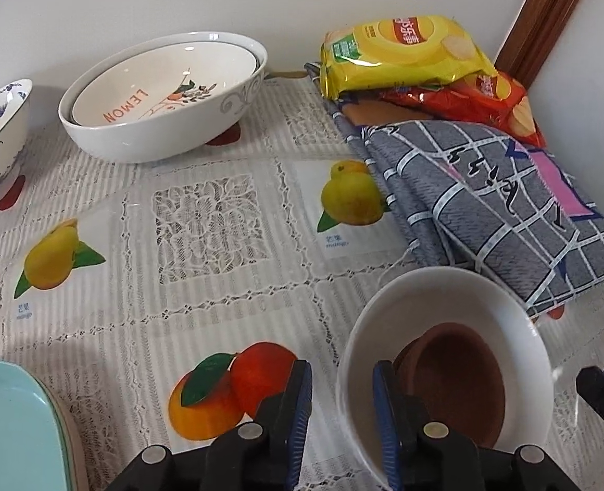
Of point (68, 239) and point (90, 396), which is a longer way from the camera? Reply in plain English.
Answer: Point (68, 239), it's more distant.
Compare point (530, 208) with point (510, 88): which one is closer to the camera? Reply in plain English.
Answer: Going with point (530, 208).
Report the depth value at point (95, 207). Reply in plain English.
Answer: It's about 22.2 centimetres away.
Given 7 centimetres, is point (592, 434) nearer the camera than that? (yes/no)
Answer: No.
Now find how far point (592, 434) is from point (95, 207). Reply in plain English.
Answer: My estimate is 45.9 centimetres.
What depth would a depth sensor at the camera report for point (117, 317)? Reply in plain English.
Answer: Approximately 17.9 centimetres.
